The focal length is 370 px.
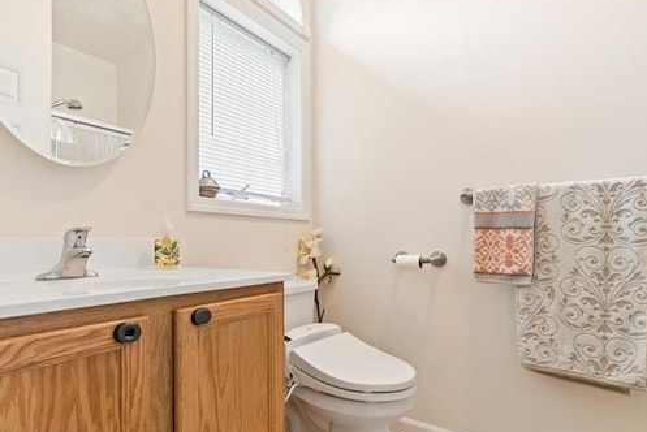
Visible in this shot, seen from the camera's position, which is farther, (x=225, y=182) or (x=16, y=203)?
(x=225, y=182)

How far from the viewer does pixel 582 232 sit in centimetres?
128

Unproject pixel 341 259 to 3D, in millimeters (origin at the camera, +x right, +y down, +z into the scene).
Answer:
(87, 230, 1897)

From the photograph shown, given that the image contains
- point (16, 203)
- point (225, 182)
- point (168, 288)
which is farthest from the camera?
point (225, 182)

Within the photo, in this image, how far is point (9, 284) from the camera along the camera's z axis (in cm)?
71

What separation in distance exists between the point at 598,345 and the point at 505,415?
1.52 feet

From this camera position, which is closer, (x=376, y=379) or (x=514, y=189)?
(x=376, y=379)

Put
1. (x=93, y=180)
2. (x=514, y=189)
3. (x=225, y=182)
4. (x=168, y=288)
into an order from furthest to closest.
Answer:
1. (x=225, y=182)
2. (x=514, y=189)
3. (x=93, y=180)
4. (x=168, y=288)

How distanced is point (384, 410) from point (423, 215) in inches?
33.5

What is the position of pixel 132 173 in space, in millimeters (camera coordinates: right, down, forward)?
(-645, -140, 1189)

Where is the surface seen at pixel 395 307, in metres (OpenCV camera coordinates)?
(0.33, 0.43, 1.73)

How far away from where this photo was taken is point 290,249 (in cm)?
183

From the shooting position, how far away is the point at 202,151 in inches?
62.3

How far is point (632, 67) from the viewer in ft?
4.36

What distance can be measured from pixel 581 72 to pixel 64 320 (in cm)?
170

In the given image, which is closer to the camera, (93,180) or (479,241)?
(93,180)

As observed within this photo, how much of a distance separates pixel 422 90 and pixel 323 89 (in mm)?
564

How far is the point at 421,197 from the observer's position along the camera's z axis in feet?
5.54

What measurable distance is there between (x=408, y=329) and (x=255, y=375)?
3.30ft

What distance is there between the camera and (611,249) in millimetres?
1235

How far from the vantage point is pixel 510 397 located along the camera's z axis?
1.45 meters

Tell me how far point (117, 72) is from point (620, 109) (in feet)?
5.48

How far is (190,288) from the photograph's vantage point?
728 mm
